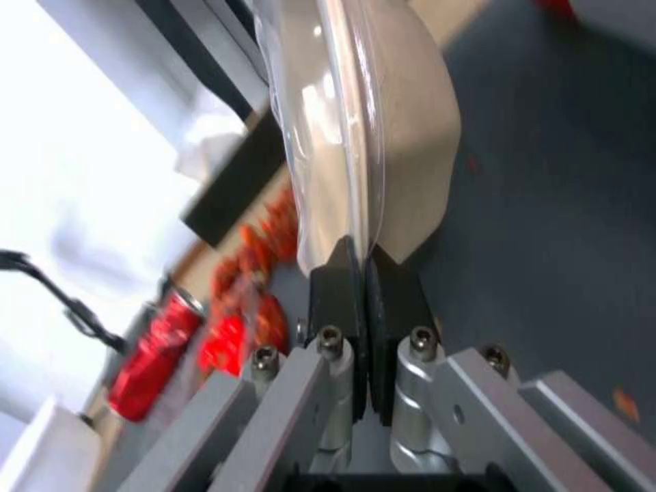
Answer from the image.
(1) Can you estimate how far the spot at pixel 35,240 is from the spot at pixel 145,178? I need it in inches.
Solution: 12.6 inches
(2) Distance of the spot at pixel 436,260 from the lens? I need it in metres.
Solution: 0.173 metres
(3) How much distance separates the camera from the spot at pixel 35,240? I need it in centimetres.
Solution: 73.2 centimetres
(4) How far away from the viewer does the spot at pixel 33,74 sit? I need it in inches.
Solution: 22.3 inches
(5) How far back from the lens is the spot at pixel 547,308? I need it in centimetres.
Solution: 12.6 centimetres
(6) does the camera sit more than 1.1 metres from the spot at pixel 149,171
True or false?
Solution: false
